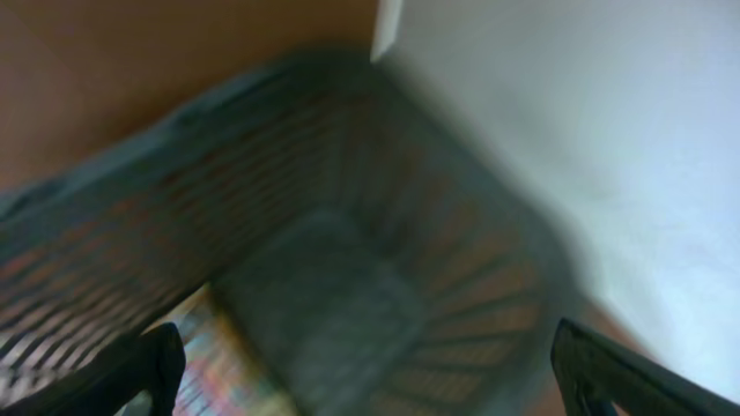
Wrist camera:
Input: Where along the depth axis is the spot at (96, 342), counting from the camera, in inches? Answer in JSON.
Output: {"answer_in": 15.2}
Input: how far is the spot at (607, 250) from the spot at (254, 372) in real life
Measure in inches. Answer in JSON.
Output: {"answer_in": 18.8}
Input: Where along the depth axis is the spot at (254, 372), counting from the camera, in inches? Answer in JSON.
Output: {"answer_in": 17.2}
Input: please estimate depth for the spot at (90, 320)
Measure in inches. Answer in JSON.
Output: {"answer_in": 14.2}
Input: How far apart, point to point, are the spot at (90, 320) and the spot at (598, 394), in inches? Answer in JSON.
Output: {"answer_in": 17.0}
